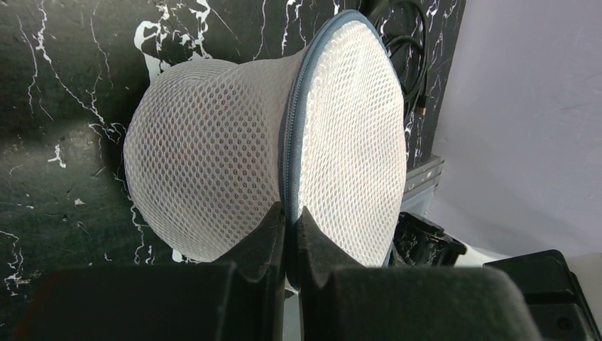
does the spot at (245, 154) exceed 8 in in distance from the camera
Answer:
no
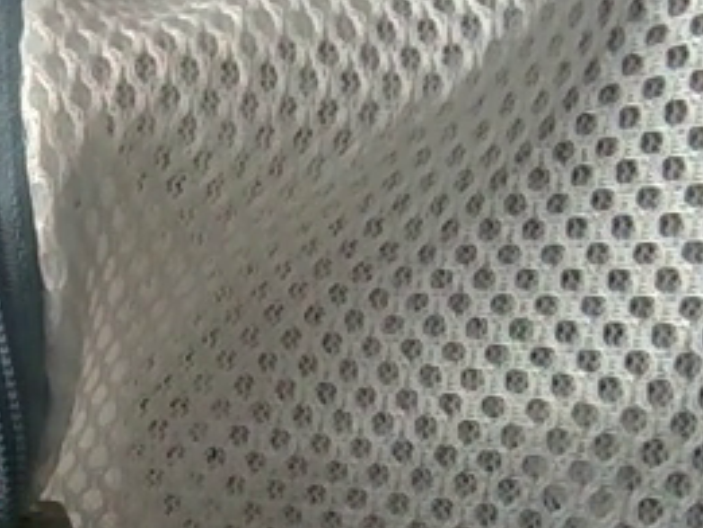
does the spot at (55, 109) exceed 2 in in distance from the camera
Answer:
yes
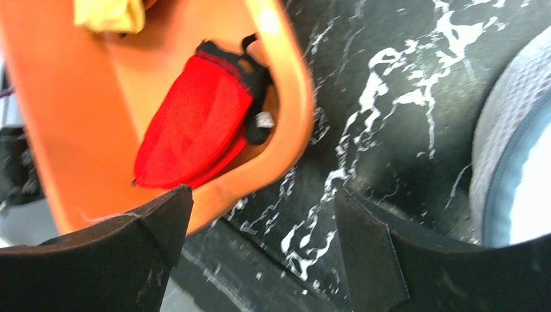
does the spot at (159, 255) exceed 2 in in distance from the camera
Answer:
yes
